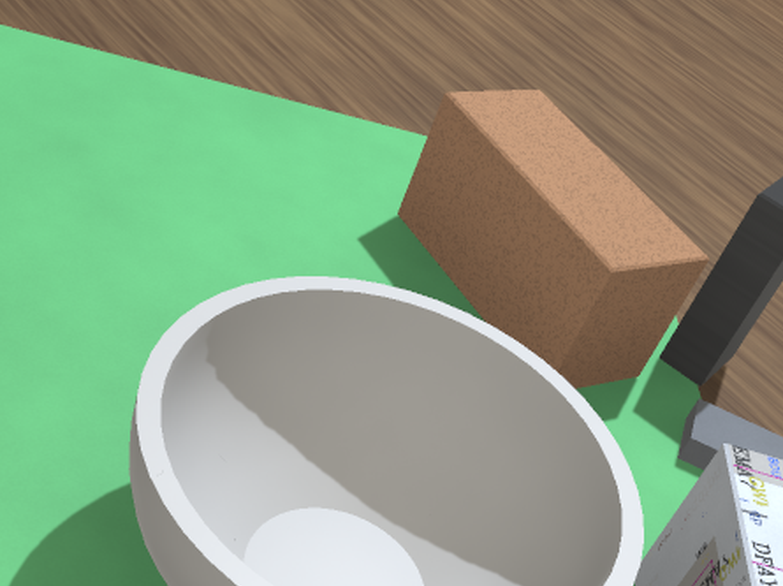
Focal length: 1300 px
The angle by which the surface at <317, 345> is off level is 75 deg.
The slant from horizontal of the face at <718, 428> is 0 deg.
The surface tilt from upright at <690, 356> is 0 deg.
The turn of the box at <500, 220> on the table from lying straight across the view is 59 deg.
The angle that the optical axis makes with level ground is 35 deg.
